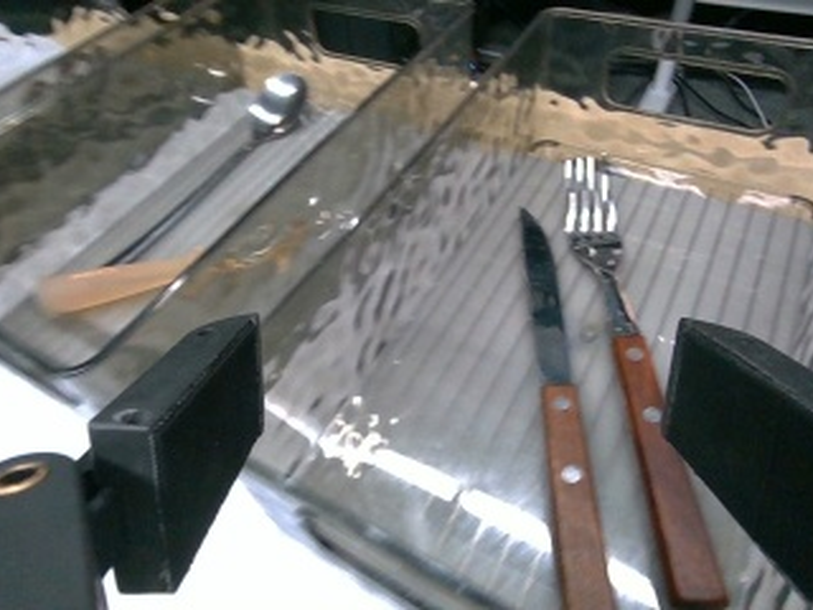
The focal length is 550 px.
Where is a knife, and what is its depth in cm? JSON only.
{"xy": [577, 547], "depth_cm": 17.4}
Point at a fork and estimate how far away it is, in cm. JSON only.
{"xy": [684, 542], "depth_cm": 17.2}
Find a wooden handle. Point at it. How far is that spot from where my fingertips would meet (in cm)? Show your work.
Where the fingertips would meet: pixel (452, 347), depth ≈ 11.2 cm
Wooden handle: pixel (575, 514), depth ≈ 18.0 cm
Forward = object depth - fingertip depth = 18.0 - 11.2 = 6.8 cm
Right of the fingertips ≈ 4.6 cm
Down from the fingertips ≈ 6.0 cm
Distance = sqrt(forward^2 + right^2 + down^2) = sqrt(6.8^2 + 4.6^2 + 6.0^2) = 10.2 cm
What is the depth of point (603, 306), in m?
0.245
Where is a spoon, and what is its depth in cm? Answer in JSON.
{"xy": [275, 108], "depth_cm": 34.5}
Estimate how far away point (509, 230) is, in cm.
28.1
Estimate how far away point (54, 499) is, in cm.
5.6
